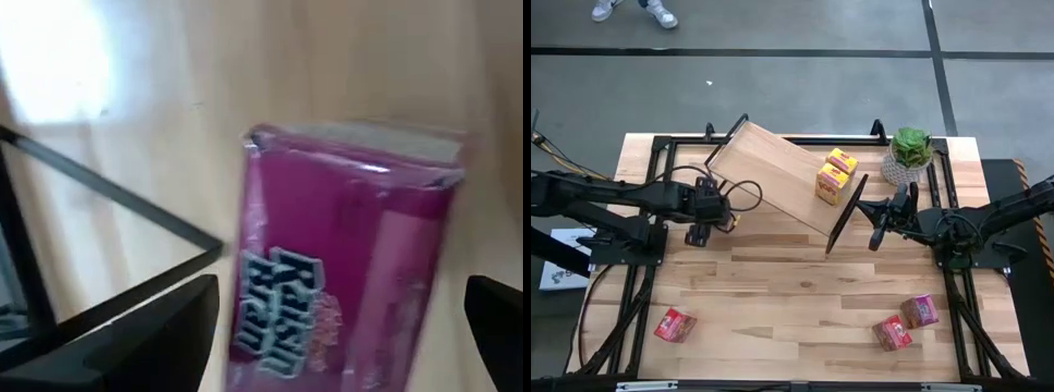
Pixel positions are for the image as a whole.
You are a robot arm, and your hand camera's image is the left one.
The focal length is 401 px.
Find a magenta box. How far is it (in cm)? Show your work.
Location: (335, 278)
Edges: (234, 273), (430, 290)
Span in pixels = √((430 - 234)² + (290 - 273)²) = 197 px
Physical span ≈ 4.0 cm
Depth = focal length · physical span / span in pixels = 401 · 4.0 / 197 = 8.1 cm
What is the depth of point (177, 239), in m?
0.26
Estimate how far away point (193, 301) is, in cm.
8.7
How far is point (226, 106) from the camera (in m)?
0.22
